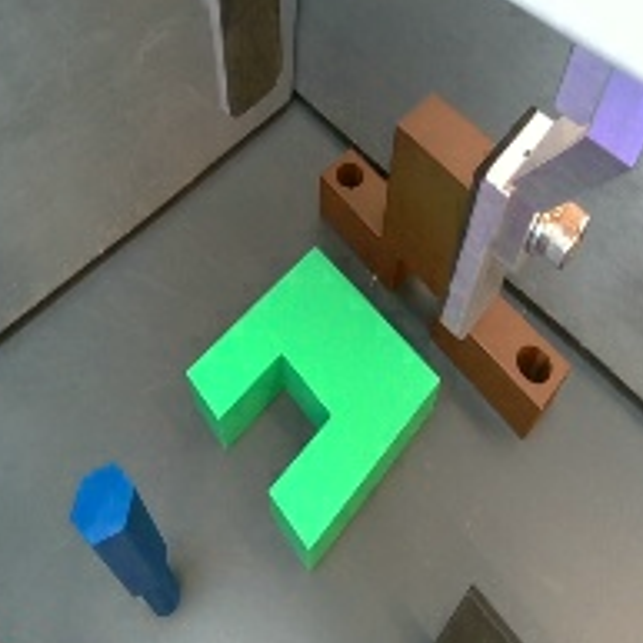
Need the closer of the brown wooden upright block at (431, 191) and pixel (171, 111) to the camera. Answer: The brown wooden upright block at (431, 191).
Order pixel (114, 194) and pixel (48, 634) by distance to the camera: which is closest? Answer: Pixel (48, 634).
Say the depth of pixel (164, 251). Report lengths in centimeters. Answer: ~36.1 centimetres.
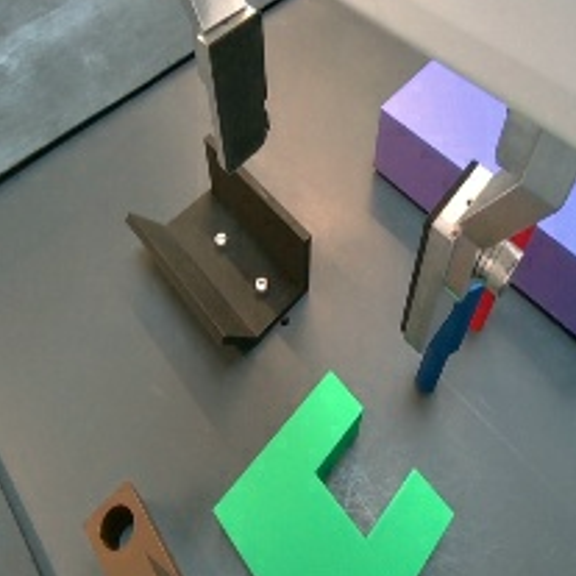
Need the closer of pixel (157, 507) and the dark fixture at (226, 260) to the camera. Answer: Pixel (157, 507).
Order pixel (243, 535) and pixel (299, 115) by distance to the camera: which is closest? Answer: Pixel (243, 535).
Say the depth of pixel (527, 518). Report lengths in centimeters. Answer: ~26.8 centimetres.
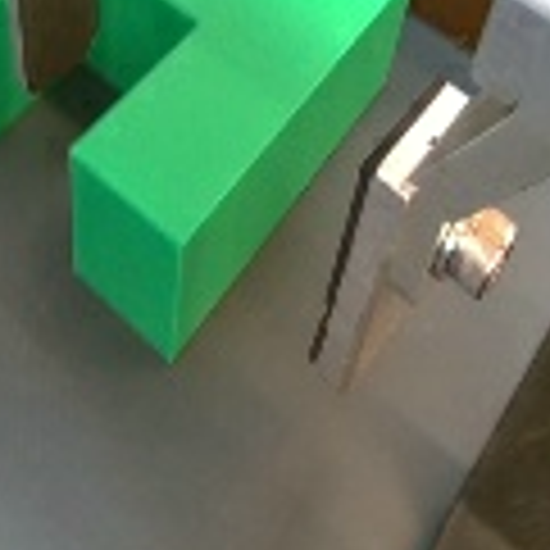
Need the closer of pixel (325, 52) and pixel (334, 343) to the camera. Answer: Pixel (334, 343).
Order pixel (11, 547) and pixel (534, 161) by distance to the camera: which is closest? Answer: Pixel (534, 161).
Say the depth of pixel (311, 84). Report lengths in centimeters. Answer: ~16.6 centimetres.
